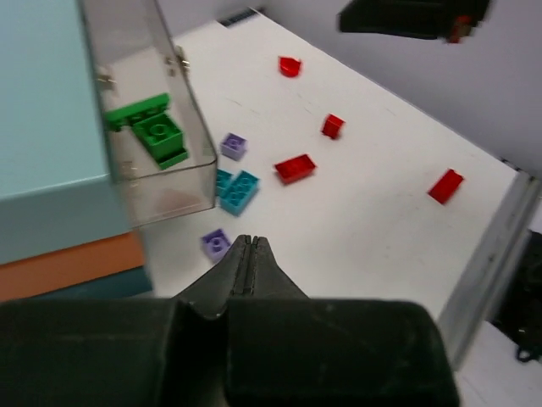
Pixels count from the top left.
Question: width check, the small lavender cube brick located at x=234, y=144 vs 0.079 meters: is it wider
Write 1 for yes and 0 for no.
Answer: 0

